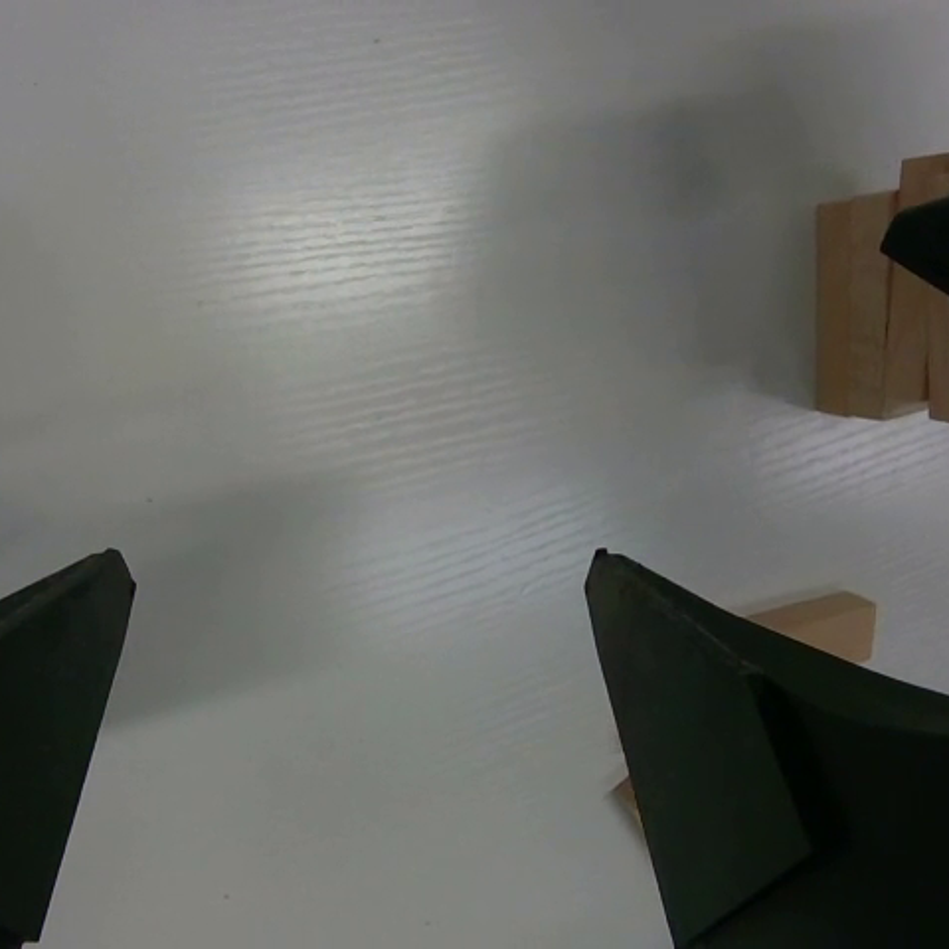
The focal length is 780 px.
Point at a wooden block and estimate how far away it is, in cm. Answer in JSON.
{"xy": [853, 271], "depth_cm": 25.9}
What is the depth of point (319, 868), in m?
0.262
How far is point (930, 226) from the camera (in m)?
0.202
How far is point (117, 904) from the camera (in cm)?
24.1
